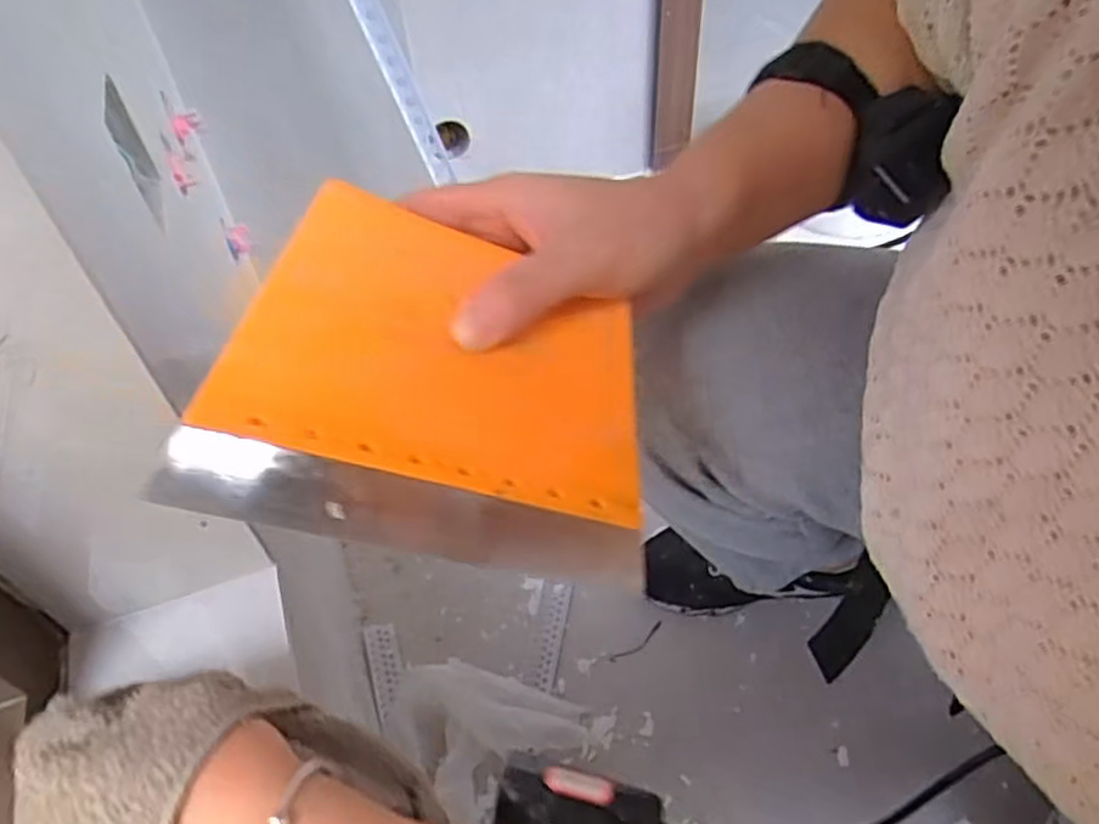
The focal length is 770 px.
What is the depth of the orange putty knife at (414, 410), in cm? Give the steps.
Edge pixels: (149, 482), (642, 577)
Physical size across the line of sight ≈ 18.2 cm
Size in the image = sqrt((642 - 149)^2 + (577 - 482)^2) = 502 px
Distance from the camera = focal length * physical size / size in the image = 770 * 18.2 / 502 = 27.9 cm
